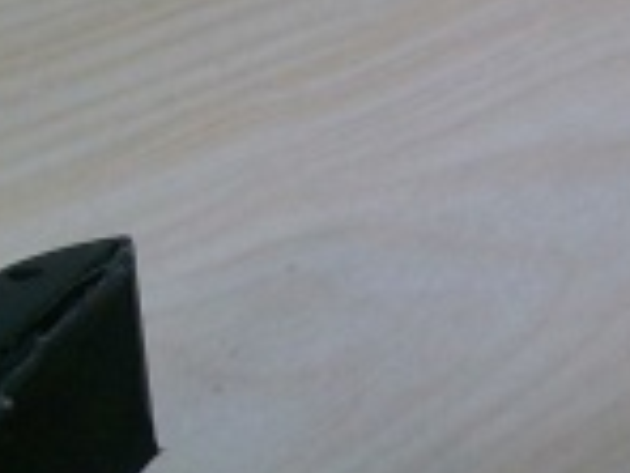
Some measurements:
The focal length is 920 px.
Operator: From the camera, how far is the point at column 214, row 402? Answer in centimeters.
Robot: Approx. 14 cm.
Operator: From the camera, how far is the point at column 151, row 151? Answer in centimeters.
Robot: Approx. 16 cm.
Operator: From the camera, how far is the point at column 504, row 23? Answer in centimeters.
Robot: Approx. 16 cm.
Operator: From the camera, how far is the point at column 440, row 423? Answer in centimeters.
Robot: Approx. 13 cm.
